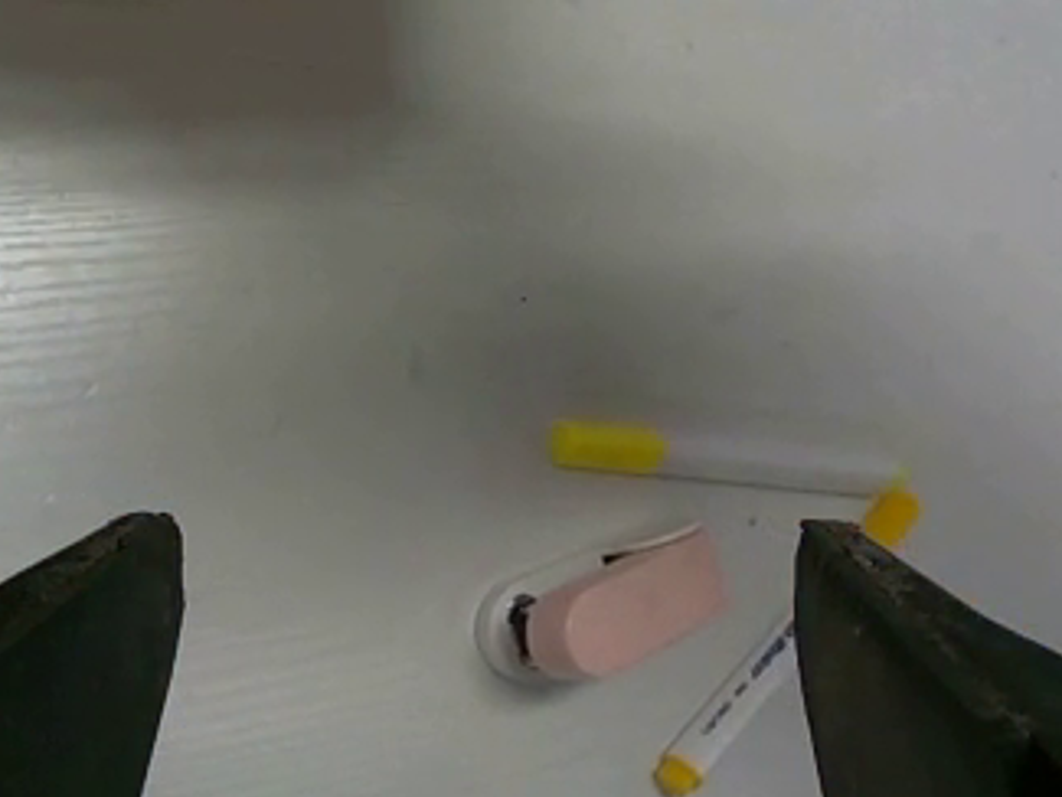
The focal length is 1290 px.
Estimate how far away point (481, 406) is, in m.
0.345
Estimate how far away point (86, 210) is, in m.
0.301
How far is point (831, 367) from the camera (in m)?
0.404
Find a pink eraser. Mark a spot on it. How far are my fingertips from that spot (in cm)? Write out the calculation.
Where the fingertips would meet: pixel (481, 545), depth ≈ 14.9 cm
Pink eraser: pixel (629, 609), depth ≈ 31.7 cm
Forward = object depth - fingertip depth = 31.7 - 14.9 = 16.8 cm
Right of the fingertips ≈ 3.0 cm
Down from the fingertips ≈ 3.5 cm
Distance = √(forward² + right² + down²) = √(16.8² + 3.0² + 3.5²) = 17.4 cm
